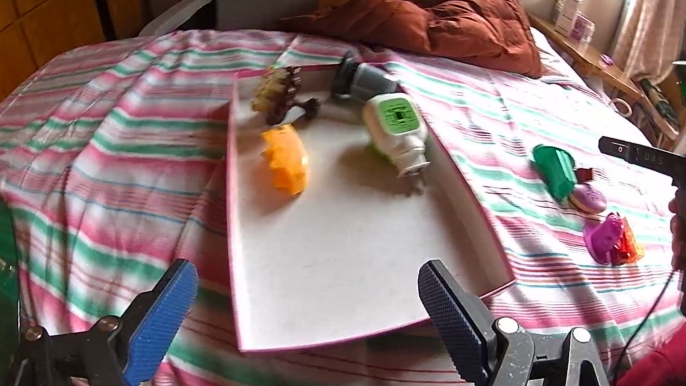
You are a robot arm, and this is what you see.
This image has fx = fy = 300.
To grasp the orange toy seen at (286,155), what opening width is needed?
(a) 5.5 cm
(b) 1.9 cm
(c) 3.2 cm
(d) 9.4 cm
c

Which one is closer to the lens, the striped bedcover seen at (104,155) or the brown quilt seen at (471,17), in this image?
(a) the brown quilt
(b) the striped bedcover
b

